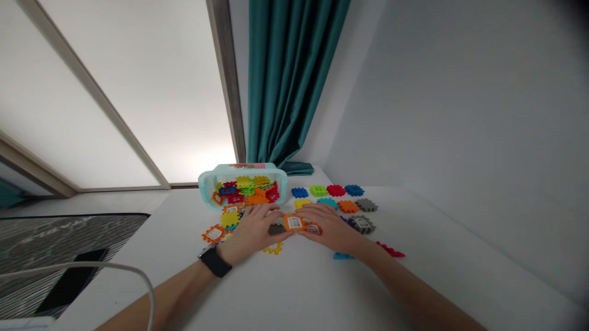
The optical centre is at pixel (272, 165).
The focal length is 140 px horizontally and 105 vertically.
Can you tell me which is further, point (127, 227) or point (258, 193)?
point (127, 227)

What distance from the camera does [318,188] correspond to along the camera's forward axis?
523mm

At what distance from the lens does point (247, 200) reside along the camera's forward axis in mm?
462

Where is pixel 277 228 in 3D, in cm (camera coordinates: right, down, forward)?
(1.5, 23.2, 39.7)

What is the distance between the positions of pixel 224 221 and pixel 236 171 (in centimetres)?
18.2

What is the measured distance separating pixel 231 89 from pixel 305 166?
0.800 meters

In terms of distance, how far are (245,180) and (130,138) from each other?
1.101 metres

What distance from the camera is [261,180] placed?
526 mm

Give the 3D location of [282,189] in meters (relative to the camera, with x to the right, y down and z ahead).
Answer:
(0.032, 0.097, 0.425)

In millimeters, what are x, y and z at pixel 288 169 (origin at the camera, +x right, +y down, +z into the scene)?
(130, 45, 1119)

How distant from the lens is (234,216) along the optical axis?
0.410 m

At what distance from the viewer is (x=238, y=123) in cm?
95.0

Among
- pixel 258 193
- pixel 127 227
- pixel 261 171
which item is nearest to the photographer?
pixel 261 171

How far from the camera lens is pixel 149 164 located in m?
1.220

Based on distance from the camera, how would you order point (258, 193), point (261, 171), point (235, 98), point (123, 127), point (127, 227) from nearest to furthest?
1. point (261, 171)
2. point (258, 193)
3. point (127, 227)
4. point (235, 98)
5. point (123, 127)

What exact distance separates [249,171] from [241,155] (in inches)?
28.47

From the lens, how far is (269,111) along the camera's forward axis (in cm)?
76.5

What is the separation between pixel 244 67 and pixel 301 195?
871 millimetres

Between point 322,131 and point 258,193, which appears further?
point 322,131

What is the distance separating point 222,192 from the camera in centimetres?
47.4

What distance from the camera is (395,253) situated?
13.14 inches

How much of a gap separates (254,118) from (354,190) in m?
0.657
